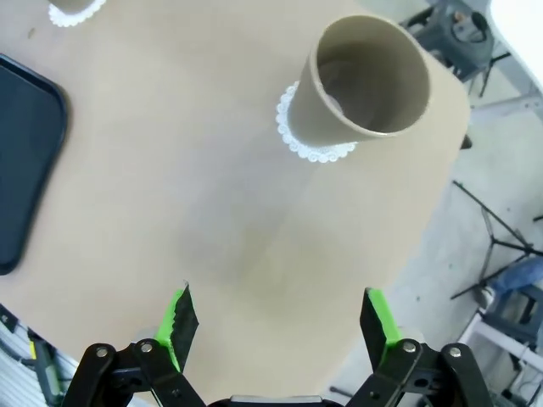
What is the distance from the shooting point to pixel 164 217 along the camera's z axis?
1.045 feet

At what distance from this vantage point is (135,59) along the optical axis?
29.8cm

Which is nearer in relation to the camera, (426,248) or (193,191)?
(193,191)

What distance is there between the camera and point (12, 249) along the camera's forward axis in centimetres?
29.1

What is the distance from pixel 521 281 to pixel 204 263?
1.528 meters

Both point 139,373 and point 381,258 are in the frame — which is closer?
point 139,373

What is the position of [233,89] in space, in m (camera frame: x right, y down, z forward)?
(-0.046, -0.132, 0.315)

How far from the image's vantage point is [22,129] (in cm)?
28.2

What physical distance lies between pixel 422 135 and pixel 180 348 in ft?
1.163

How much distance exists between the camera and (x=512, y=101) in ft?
1.915

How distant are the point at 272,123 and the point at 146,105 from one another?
0.142 metres

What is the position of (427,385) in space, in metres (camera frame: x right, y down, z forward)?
(0.051, 0.059, 0.084)

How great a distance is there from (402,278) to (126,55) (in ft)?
4.197

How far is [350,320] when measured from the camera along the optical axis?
35.5cm

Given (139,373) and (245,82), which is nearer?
(139,373)

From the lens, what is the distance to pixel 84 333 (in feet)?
1.043

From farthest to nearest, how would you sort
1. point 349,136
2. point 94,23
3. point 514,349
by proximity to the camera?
point 514,349
point 94,23
point 349,136

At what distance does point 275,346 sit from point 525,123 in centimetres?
185.5

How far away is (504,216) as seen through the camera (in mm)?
1292

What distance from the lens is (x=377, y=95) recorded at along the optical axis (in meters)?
0.249

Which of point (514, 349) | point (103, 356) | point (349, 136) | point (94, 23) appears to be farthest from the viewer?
point (514, 349)

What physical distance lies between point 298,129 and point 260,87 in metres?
0.074

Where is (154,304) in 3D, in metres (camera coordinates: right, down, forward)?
(-0.140, 0.108, 0.326)
